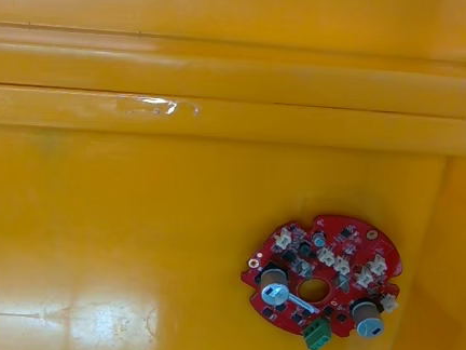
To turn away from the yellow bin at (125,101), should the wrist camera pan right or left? right
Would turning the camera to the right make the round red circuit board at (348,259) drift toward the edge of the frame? no
